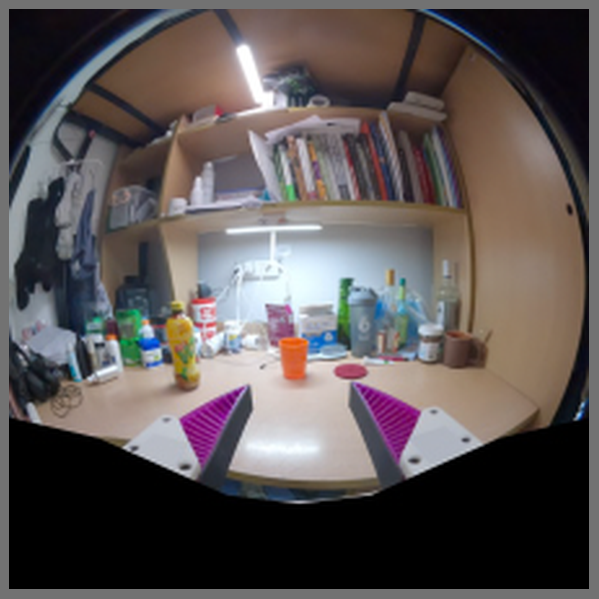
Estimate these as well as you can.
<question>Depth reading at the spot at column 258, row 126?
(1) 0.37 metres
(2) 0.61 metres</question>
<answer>(2) 0.61 metres</answer>
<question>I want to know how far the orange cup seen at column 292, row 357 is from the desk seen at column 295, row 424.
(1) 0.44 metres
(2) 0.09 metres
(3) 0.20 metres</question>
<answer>(3) 0.20 metres</answer>
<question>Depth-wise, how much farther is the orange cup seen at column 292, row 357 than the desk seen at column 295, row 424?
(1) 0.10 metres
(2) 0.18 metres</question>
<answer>(2) 0.18 metres</answer>
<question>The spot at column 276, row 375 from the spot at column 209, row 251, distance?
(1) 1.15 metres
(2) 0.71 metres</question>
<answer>(2) 0.71 metres</answer>
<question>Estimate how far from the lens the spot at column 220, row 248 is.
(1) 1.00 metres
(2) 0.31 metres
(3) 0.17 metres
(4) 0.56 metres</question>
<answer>(1) 1.00 metres</answer>
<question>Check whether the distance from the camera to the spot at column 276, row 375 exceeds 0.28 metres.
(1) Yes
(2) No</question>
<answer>(1) Yes</answer>
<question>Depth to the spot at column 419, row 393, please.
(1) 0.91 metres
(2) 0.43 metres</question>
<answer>(2) 0.43 metres</answer>
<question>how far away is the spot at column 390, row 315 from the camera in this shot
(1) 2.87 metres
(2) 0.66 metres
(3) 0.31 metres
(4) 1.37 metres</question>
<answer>(2) 0.66 metres</answer>
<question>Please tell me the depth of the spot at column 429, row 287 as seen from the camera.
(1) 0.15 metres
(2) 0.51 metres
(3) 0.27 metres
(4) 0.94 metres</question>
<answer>(4) 0.94 metres</answer>
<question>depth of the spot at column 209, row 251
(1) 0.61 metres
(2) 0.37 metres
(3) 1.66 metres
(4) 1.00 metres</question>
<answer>(4) 1.00 metres</answer>
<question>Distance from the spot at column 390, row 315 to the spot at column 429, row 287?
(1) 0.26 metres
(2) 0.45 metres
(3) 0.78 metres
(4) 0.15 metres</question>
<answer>(2) 0.45 metres</answer>
